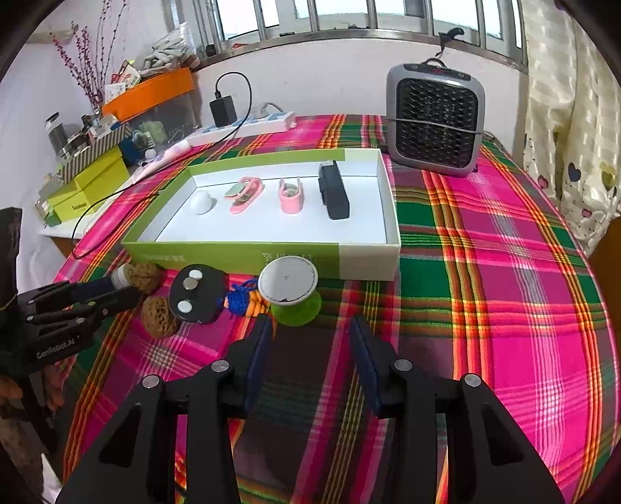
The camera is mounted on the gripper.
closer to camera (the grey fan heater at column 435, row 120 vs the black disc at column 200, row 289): the black disc
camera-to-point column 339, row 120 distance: 43 cm
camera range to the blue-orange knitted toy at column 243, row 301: 14 cm
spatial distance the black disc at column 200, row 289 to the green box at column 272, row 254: 6 cm
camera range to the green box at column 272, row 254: 15 cm
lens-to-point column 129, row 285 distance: 16 cm
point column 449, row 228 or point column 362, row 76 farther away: point column 362, row 76
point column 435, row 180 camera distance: 23 cm
